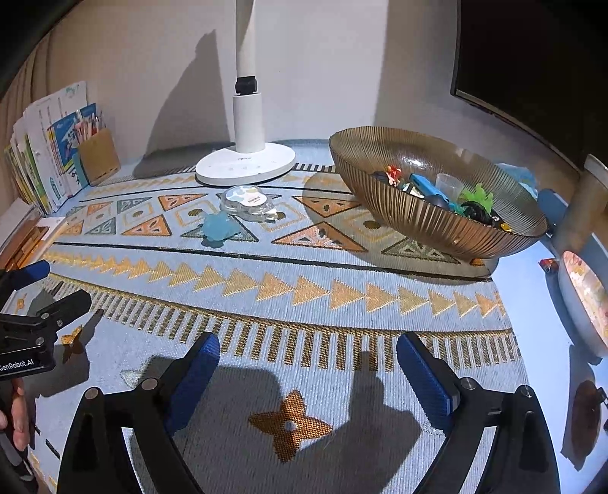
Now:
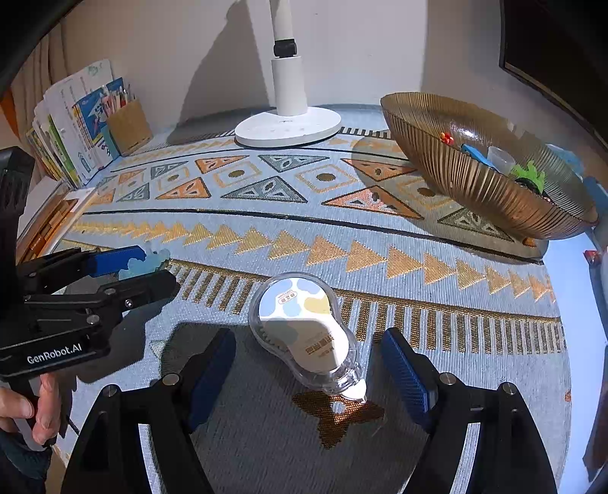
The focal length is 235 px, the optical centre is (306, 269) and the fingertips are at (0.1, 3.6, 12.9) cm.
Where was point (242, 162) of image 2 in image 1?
[201, 200]
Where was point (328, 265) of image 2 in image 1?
[276, 300]
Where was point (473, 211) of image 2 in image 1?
[417, 240]
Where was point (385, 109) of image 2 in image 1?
[332, 148]
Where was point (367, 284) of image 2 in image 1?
[311, 315]
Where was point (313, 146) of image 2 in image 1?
[267, 184]
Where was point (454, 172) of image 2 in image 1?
[391, 207]
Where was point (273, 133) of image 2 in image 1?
[231, 171]
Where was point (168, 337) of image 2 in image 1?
[137, 367]
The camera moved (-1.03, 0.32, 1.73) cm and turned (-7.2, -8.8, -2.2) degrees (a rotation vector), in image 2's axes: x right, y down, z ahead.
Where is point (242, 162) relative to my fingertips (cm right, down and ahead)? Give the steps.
In image 1: (201, 200)
Lens distortion: too large to triangulate
Estimated depth ~ 25.2 cm
Right of the camera ~ -7.7 cm
Down from the camera ~ -12.8 cm
Offset = (right, down, depth) - fingertips = (-7.7, -12.8, 25.2) - (0.1, 3.6, 12.9) = (-7.8, -16.4, 12.3) cm
Between the fingers? no
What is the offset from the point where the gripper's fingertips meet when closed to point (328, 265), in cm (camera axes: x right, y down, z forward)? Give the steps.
In image 1: (276, 300)
Lens distortion: small
Without the rotation = (276, 300) rotated by (7.2, 8.8, 2.2) degrees = (312, 270)
Disparity in x = 312 - 328 = -16 px
Pixels from centre = 312 - 306 = 6 px
Depth = (focal length * move right - pixels from centre * move ahead) / disparity = (235 * (-1.03) - 6 * 1.73) / (-16) = (-242.05 - 10.38) / (-16) = -252.43 / (-16) = 15.8 cm
Right of the camera = (x - centre x) * depth / focal length = (328 - 306) * 15.8 / 235 = 1.5 cm
Down from the camera = (y - centre y) * depth / focal length = (265 - 269) * 15.8 / 235 = -0.3 cm
Offset = (right, down, depth) - fingertips = (1.5, -0.3, 15.8) - (0.1, 3.6, 12.9) = (1.4, -3.9, 2.9) cm
Between the fingers? no
